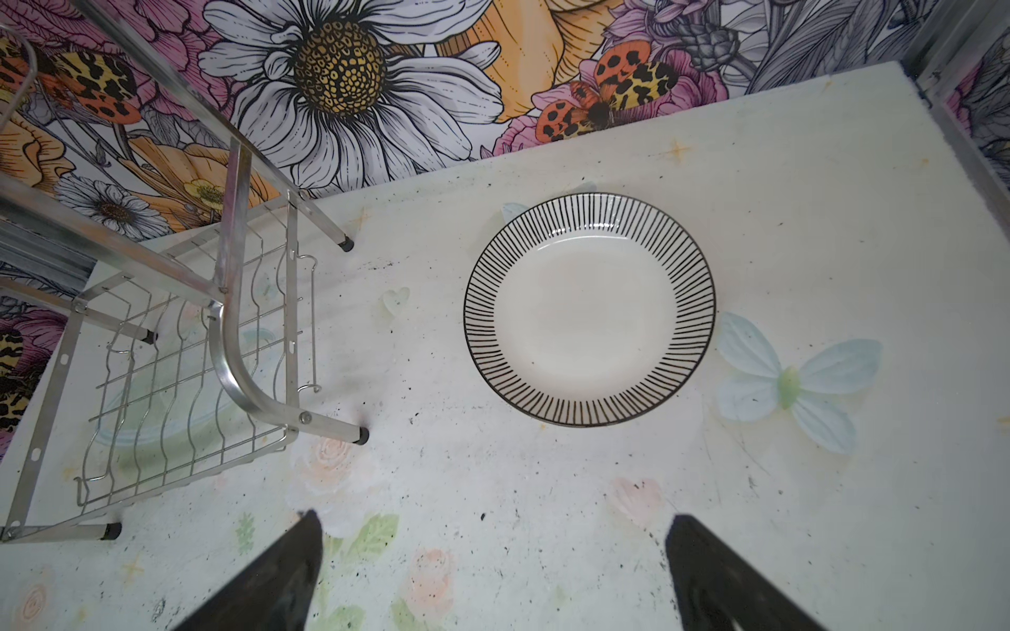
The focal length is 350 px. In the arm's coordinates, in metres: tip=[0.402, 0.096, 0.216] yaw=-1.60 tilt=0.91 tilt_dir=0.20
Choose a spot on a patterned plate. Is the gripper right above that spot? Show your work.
Patterned plate: at (591, 301)
Where the gripper would land: (565, 509)
Offset right in the image ~ 0.037 m
Offset up in the image ~ 0.166 m
Image right, in the arm's axes = (cos(yaw), sin(yaw)) = (cos(-1.60), sin(-1.60)) = (-0.029, -1.000)
Image up, in the arm's axes = (-sin(yaw), cos(yaw)) = (1.000, -0.029)
Move = offset right * image right + offset up * image up = 0.037 * (-0.029, -1.000) + 0.166 * (1.000, -0.029) = (0.165, -0.042) m
New position = tip + move = (0.402, 0.096) + (0.165, -0.042) = (0.567, 0.054) m
Distance to move = sqrt(0.165**2 + (-0.042)**2) = 0.170 m
Lined up (within 0.02 m)? 0.170 >= 0.02, so no
